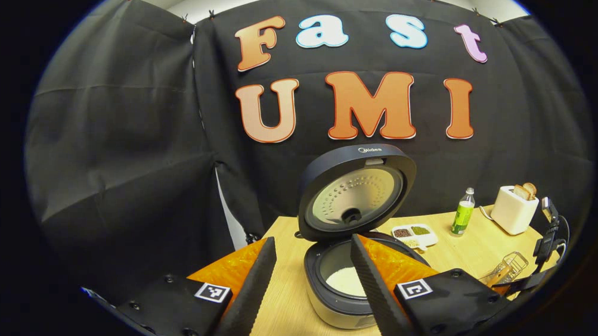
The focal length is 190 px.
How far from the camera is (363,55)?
24.76 inches

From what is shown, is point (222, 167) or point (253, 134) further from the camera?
point (222, 167)

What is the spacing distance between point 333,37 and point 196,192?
3.496ft

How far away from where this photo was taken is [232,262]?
0.105m

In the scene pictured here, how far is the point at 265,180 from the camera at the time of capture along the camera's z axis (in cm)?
99.0

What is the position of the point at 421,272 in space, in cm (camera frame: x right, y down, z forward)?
(6.8, 7.0, 7.7)

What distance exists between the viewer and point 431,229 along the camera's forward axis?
594 mm

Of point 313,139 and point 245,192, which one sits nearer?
point 313,139

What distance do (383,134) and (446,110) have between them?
322 millimetres

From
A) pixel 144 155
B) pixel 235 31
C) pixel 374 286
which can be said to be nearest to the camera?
pixel 374 286

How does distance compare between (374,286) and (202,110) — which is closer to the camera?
(374,286)

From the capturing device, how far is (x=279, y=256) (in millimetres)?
580

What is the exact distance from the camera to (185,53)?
763mm

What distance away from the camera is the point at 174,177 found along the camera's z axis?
28.84 inches

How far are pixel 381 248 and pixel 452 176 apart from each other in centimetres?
79.5

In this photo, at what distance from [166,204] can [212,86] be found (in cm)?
73.0

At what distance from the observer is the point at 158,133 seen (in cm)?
65.0

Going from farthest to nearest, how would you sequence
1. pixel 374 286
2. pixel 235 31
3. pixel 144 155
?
pixel 235 31, pixel 144 155, pixel 374 286

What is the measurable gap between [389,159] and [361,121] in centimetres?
49.1

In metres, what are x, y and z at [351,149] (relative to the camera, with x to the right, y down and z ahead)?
(0.079, -0.031, 0.279)

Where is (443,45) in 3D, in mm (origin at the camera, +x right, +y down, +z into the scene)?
(659, -621, 496)

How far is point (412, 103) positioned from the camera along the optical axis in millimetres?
627

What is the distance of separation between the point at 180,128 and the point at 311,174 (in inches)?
32.15
